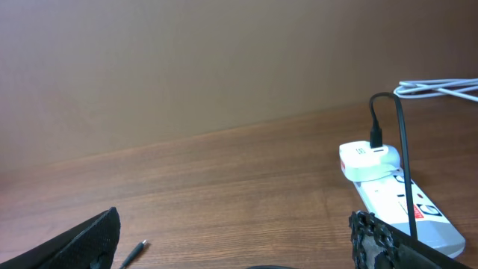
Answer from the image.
Lining my fingers up with the white adapter at pixel [372, 170] takes a sideways move of 17.4 cm to the right.
The gripper's remaining advance to be level with the white adapter at pixel [372, 170] is 19.3 cm.
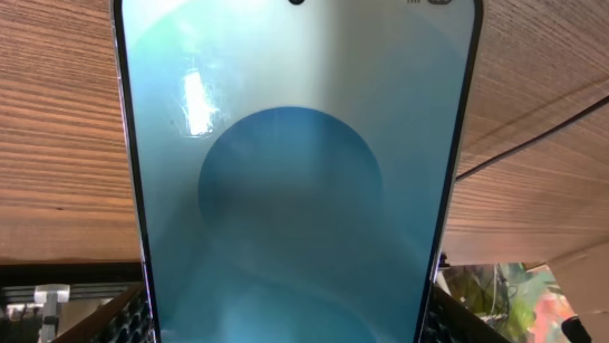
Lining my fingers up with the phone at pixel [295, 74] takes a sideways move of 0.2 cm to the right.
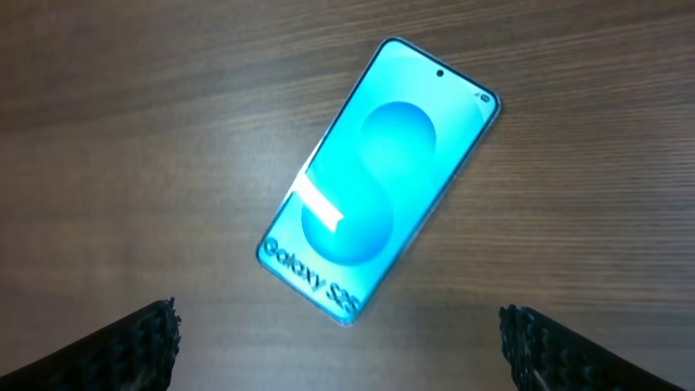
Lining my fingers up with the phone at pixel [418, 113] takes a sideways move of 3.7 cm to the right.
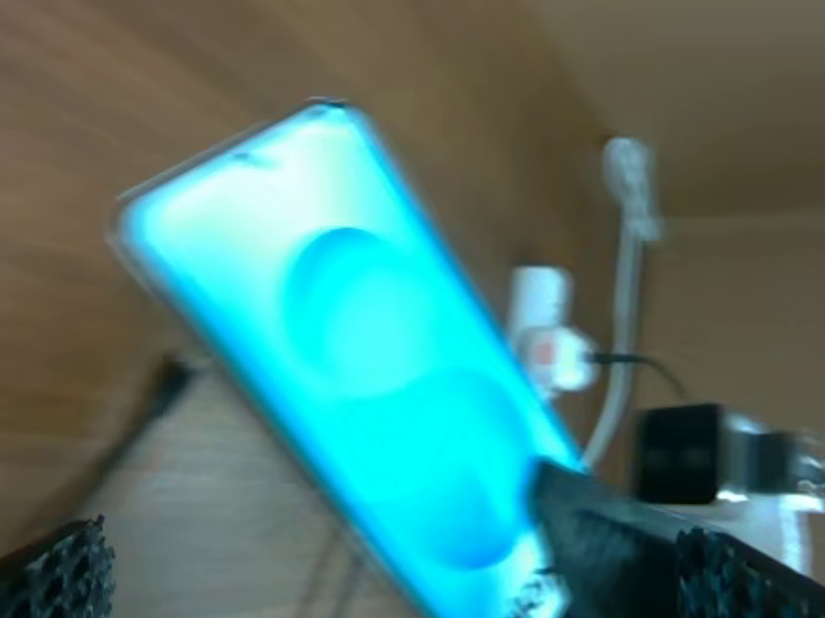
Lining my fingers up with the phone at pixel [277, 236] takes a sideways move of 2.8 cm to the left.
